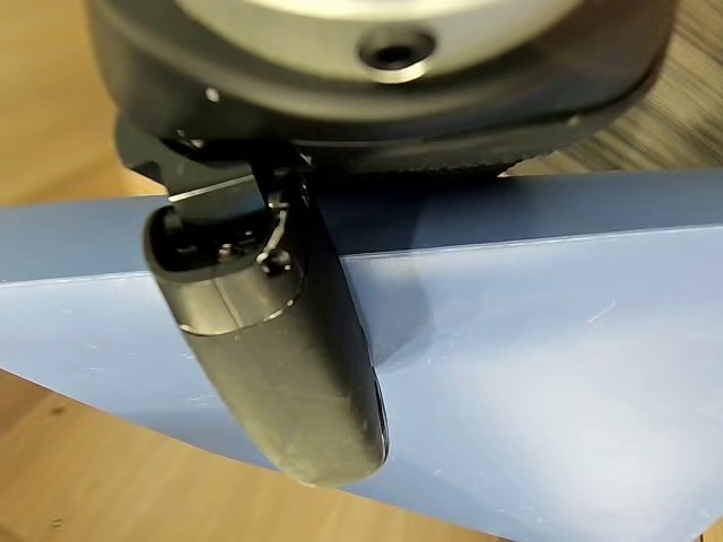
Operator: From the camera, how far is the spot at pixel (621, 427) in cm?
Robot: 13.0 cm
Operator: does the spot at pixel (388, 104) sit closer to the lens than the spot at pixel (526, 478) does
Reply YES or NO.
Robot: YES
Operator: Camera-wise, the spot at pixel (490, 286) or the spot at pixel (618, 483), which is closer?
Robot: the spot at pixel (490, 286)
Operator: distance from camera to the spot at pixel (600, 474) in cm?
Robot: 15.2 cm
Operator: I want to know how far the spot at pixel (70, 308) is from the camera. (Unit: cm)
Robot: 10.4 cm
